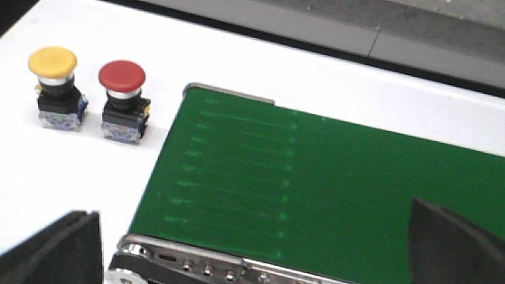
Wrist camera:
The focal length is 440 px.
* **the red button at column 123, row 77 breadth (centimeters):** 4
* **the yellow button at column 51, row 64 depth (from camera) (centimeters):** 38
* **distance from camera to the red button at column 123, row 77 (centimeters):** 38
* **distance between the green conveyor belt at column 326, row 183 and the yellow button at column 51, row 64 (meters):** 0.25
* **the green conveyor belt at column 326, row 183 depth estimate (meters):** 0.34
